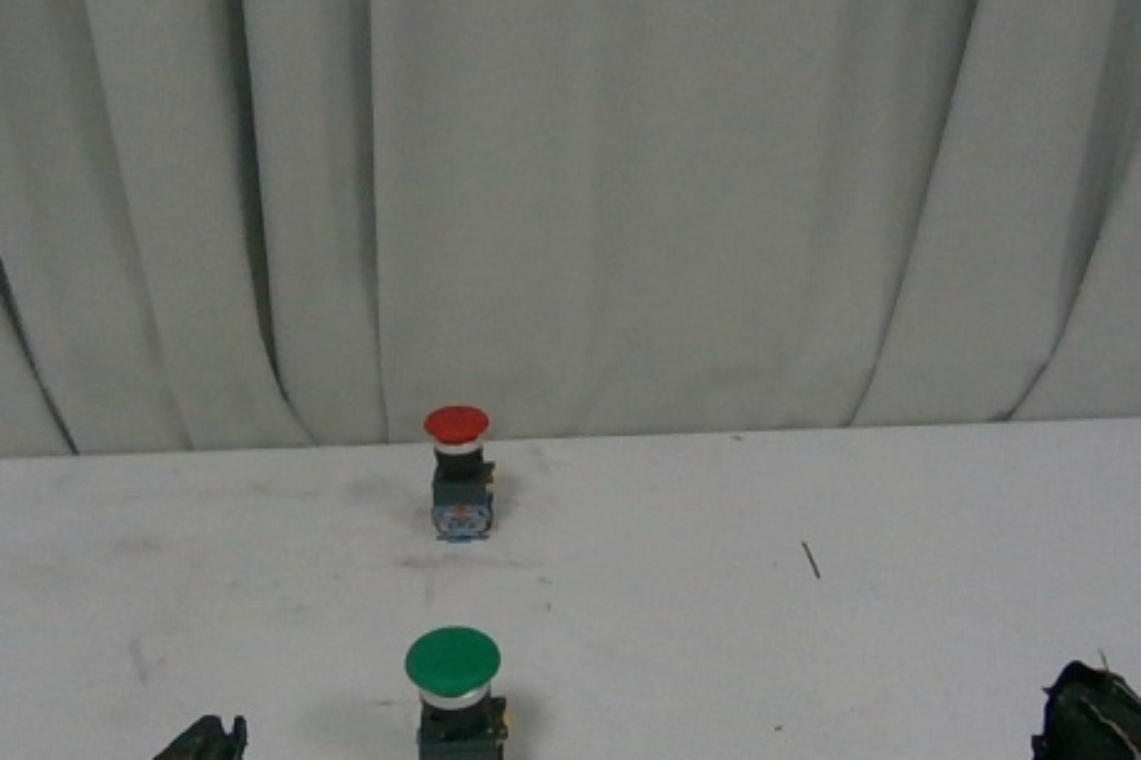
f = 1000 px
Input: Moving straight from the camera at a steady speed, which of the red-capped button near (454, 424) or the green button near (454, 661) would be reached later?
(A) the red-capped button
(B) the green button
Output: (A) the red-capped button
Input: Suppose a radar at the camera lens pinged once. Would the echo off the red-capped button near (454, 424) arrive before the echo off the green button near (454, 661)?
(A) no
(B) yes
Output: (A) no
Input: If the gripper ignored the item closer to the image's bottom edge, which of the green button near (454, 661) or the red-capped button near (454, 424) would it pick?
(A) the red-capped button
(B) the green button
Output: (A) the red-capped button
